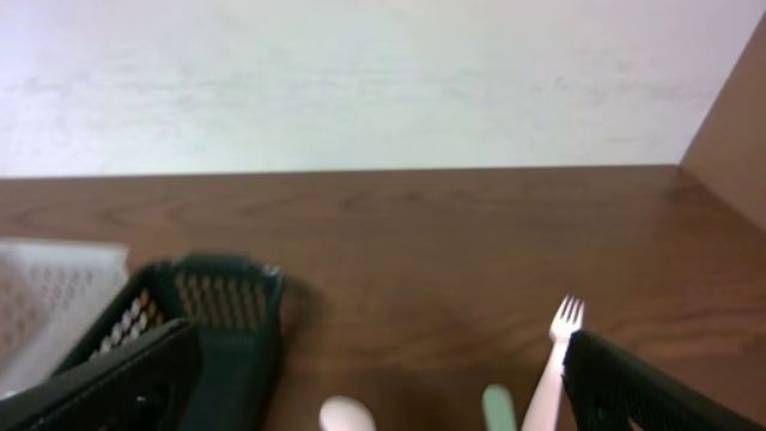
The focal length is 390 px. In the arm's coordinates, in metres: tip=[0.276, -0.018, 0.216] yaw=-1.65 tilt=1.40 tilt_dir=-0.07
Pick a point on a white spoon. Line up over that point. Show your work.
White spoon: at (344, 413)
Where the gripper would land: below the picture
Offset right in the picture ≈ -0.040 m
Offset up in the picture ≈ 0.107 m
Picture right, in the arm's axes = (cos(yaw), sin(yaw)) = (cos(-1.65), sin(-1.65)) = (-0.079, -0.997)
Picture up, in the arm's axes = (-sin(yaw), cos(yaw)) = (0.997, -0.079)
Move = offset right × picture right + offset up × picture up = -0.040 × (-0.079, -0.997) + 0.107 × (0.997, -0.079) = (0.110, 0.031) m
Goal = tip + move = (0.276, -0.018) + (0.110, 0.031) = (0.386, 0.013) m
Distance to move = √(0.110² + 0.031²) = 0.114 m
Lined up to begin with (within 0.02 m)? 0.114 ≥ 0.02, so no
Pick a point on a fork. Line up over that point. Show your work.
Fork: at (567, 311)
Where the gripper would land: below the picture
Offset right in the picture ≈ 0.181 m
Offset up in the picture ≈ 0.211 m
Picture right, in the arm's axes = (cos(yaw), sin(yaw)) = (cos(-1.65), sin(-1.65)) = (-0.079, -0.997)
Picture up, in the arm's axes = (-sin(yaw), cos(yaw)) = (0.997, -0.079)
Move = offset right × picture right + offset up × picture up = 0.181 × (-0.079, -0.997) + 0.211 × (0.997, -0.079) = (0.196, -0.197) m
Goal = tip + move = (0.276, -0.018) + (0.196, -0.197) = (0.472, -0.215) m
Distance to move = √(0.196² + (-0.197)²) = 0.278 m
Lined up to begin with (within 0.02 m)? 0.278 ≥ 0.02, so no
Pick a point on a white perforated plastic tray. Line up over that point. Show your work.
White perforated plastic tray: at (62, 275)
Where the gripper would land: below the picture
Offset right in the picture ≈ -0.291 m
Offset up in the picture ≈ 0.193 m
Picture right, in the arm's axes = (cos(yaw), sin(yaw)) = (cos(-1.65), sin(-1.65)) = (-0.079, -0.997)
Picture up, in the arm's axes = (-sin(yaw), cos(yaw)) = (0.997, -0.079)
Move = offset right × picture right + offset up × picture up = -0.291 × (-0.079, -0.997) + 0.193 × (0.997, -0.079) = (0.215, 0.275) m
Goal = tip + move = (0.276, -0.018) + (0.215, 0.275) = (0.491, 0.257) m
Distance to move = √(0.215² + 0.275²) = 0.349 m
Lined up to begin with (within 0.02 m)? 0.349 ≥ 0.02, so no
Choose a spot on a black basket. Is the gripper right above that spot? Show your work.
Black basket: at (213, 289)
Where the gripper would land: below the picture
Offset right in the picture ≈ -0.152 m
Offset up in the picture ≈ 0.180 m
Picture right, in the arm's axes = (cos(yaw), sin(yaw)) = (cos(-1.65), sin(-1.65)) = (-0.079, -0.997)
Picture up, in the arm's axes = (-sin(yaw), cos(yaw)) = (0.997, -0.079)
Move = offset right × picture right + offset up × picture up = -0.152 × (-0.079, -0.997) + 0.180 × (0.997, -0.079) = (0.191, 0.137) m
Goal = tip + move = (0.276, -0.018) + (0.191, 0.137) = (0.467, 0.119) m
Distance to move = √(0.191² + 0.137²) = 0.235 m
Lined up (within 0.02 m)? 0.235 ≥ 0.02, so no
